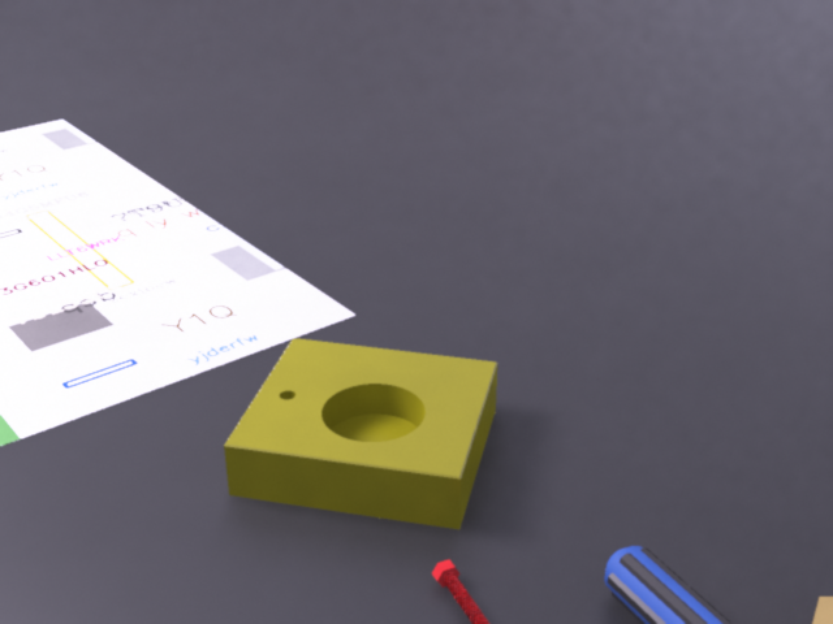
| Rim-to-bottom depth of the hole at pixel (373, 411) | 1.2 cm |
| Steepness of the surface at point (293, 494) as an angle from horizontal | 90° |
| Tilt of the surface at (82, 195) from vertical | 90° |
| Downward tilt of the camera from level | 29° |
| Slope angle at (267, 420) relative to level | 0° |
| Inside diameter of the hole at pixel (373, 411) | 3.3 cm |
